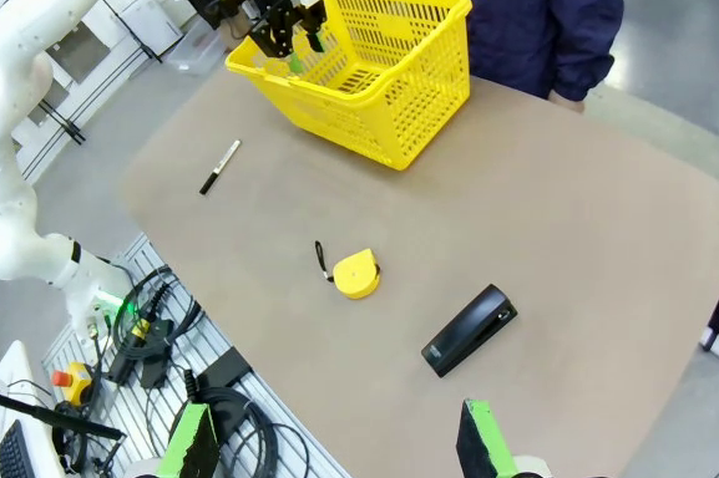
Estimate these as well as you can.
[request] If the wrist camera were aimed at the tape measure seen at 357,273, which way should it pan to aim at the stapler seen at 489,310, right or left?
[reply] Right
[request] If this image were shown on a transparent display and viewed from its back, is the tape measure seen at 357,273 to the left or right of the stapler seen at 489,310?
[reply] Right
